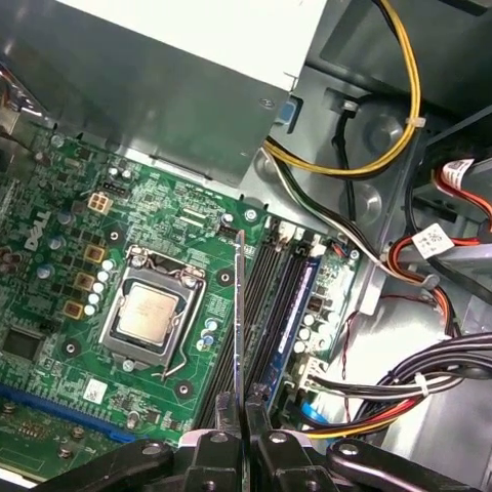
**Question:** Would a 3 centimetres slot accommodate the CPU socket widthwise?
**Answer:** No.

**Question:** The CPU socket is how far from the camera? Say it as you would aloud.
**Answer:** Twenty-five centimetres.

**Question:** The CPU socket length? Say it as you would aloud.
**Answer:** Seven centimetres.

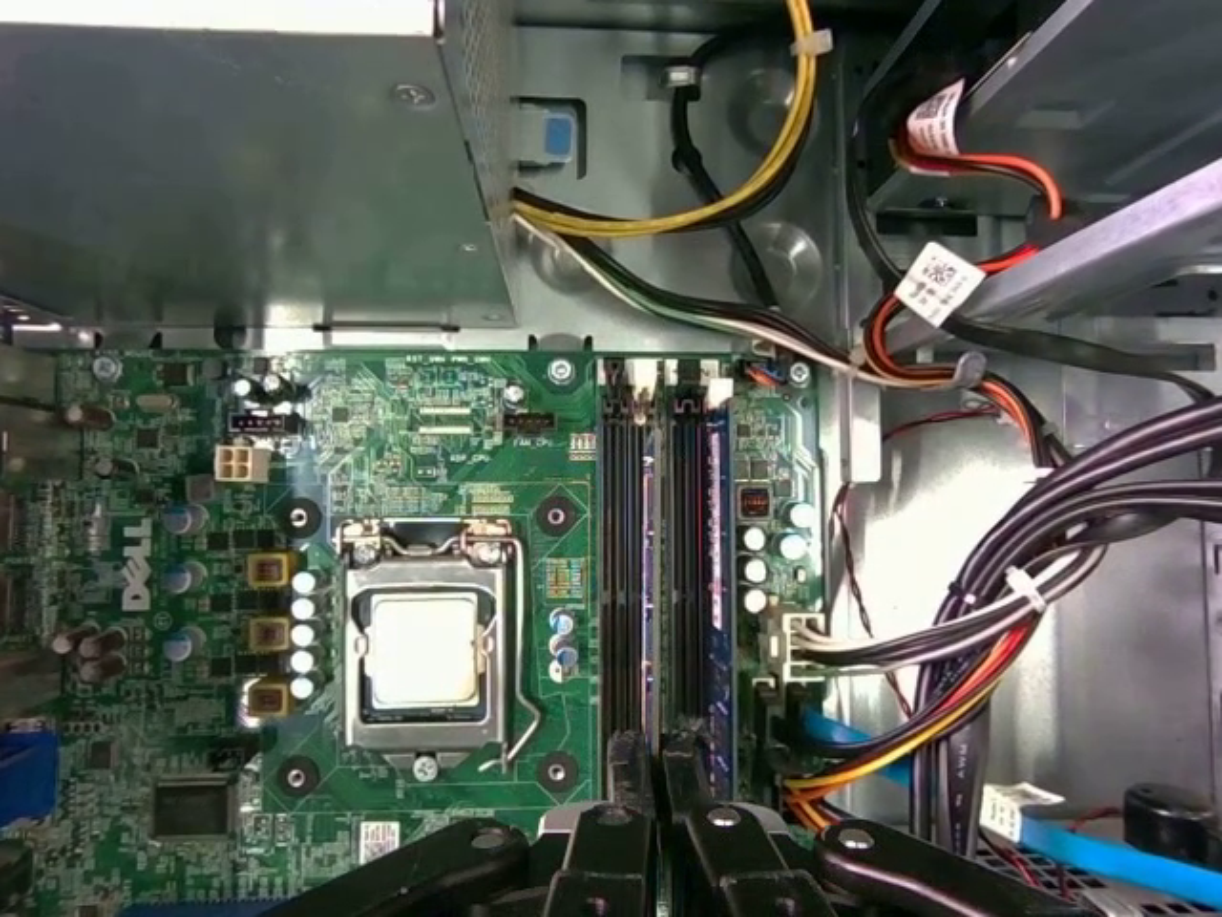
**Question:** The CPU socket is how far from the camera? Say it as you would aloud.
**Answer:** Twenty-two centimetres.

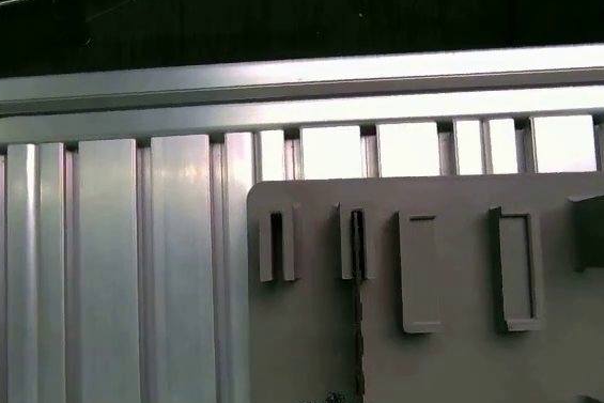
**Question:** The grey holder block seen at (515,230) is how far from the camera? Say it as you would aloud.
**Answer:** Twenty centimetres.

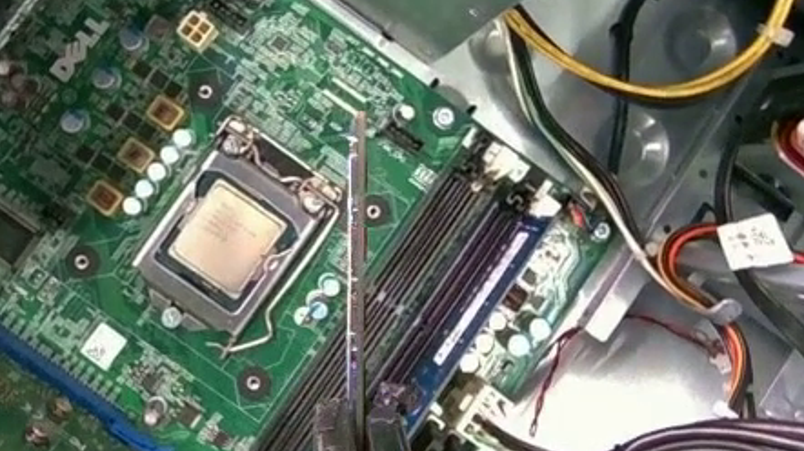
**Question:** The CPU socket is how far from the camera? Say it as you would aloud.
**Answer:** Twenty-six centimetres.

